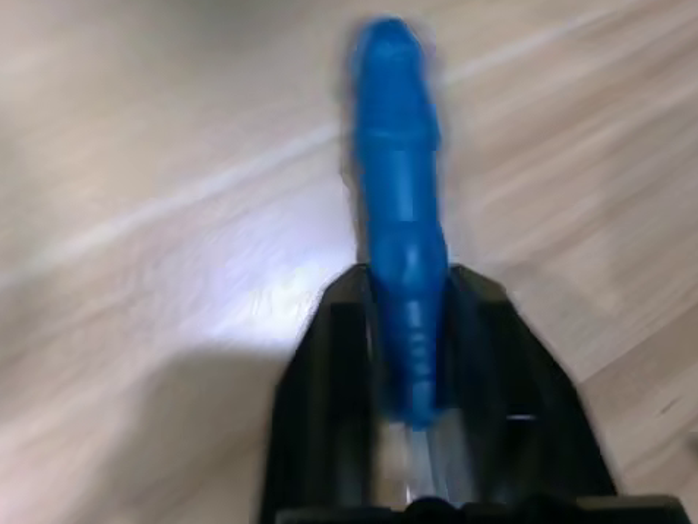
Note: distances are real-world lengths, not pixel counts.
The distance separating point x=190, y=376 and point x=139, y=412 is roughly 13 mm.
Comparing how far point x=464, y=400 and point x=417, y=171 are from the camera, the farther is point x=417, y=171.
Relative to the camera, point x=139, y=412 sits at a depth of 129 mm.
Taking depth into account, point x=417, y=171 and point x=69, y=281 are 82 mm apart.
